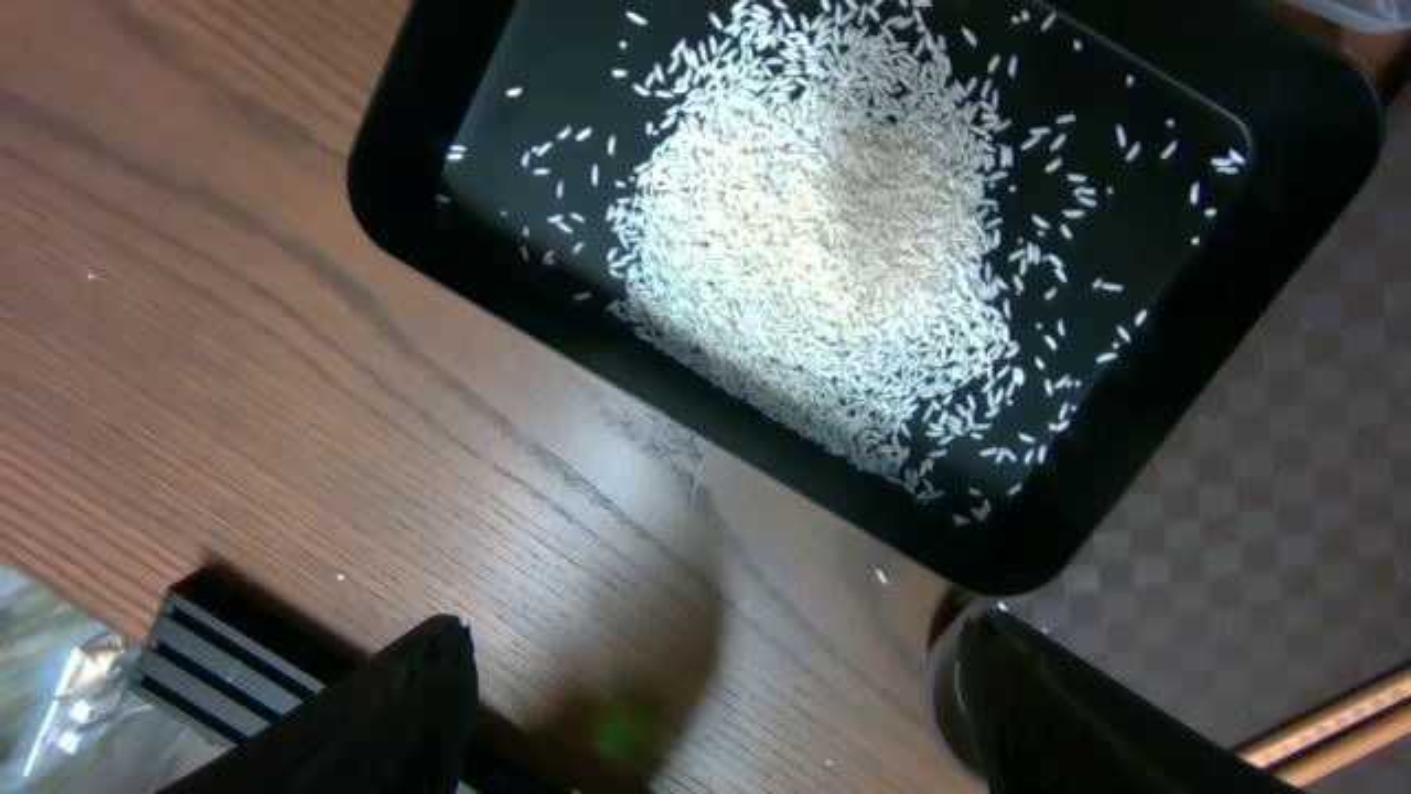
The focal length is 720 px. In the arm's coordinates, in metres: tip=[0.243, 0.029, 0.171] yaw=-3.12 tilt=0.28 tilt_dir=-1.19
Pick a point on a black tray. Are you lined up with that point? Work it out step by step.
Black tray: at (1282, 100)
Going straight down, the gripper lands at: (755, 397)
Error right in the image: about 0.159 m
Error up in the image: about 0.102 m
Image right, in the arm's axes = (cos(yaw), sin(yaw)) = (cos(-3.12), sin(-3.12)) = (-1.000, -0.022)
Image up, in the arm's axes = (-sin(yaw), cos(yaw)) = (0.022, -1.000)
Move = error right * image right + error up * image up = 0.159 * (-1.000, -0.022) + 0.102 * (0.022, -1.000) = (-0.157, -0.105) m
New position = tip + move = (0.243, 0.029) + (-0.157, -0.105) = (0.086, -0.076) m
Length of the move = sqrt((-0.157)^2 + (-0.105)^2) = 0.189 m
Lined up (within 0.02 m)? 0.189 >= 0.02, so no
